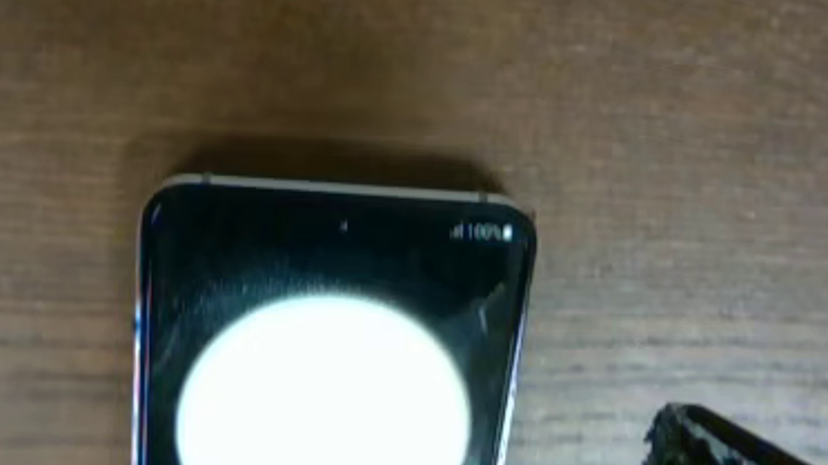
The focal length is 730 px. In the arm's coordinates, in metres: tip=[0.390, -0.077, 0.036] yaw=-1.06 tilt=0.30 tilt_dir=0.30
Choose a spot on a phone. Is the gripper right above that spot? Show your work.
Phone: pixel (330, 312)
Going straight down, the gripper lands at: (310, 329)
Gap right in the image ≈ 0.004 m
Gap up in the image ≈ 0.003 m
Image right, in the arm's axes = (cos(yaw), sin(yaw)) = (cos(-1.06), sin(-1.06)) = (0.489, -0.872)
Image up, in the arm's axes = (-sin(yaw), cos(yaw)) = (0.872, 0.489)
Move = gap right × image right + gap up × image up = 0.004 × (0.489, -0.872) + 0.003 × (0.872, 0.489) = (0.005, -0.002) m
New position = tip + move = (0.390, -0.077) + (0.005, -0.002) = (0.395, -0.079) m
Length of the move = √(0.005² + (-0.002)²) = 0.005 m
Lined up (within 0.02 m)? 0.005 < 0.02, so yes
